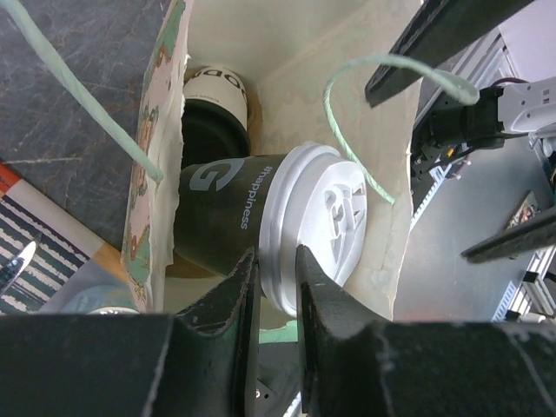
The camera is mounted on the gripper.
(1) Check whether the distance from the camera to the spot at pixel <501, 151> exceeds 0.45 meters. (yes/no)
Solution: Yes.
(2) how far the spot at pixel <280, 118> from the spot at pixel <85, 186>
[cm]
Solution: ~21.0 centimeters.
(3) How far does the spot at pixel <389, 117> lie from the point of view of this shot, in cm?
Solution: ~20.5 centimeters.
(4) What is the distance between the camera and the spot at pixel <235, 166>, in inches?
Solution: ~7.0 inches.
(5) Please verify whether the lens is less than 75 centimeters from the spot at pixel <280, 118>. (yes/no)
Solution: Yes.
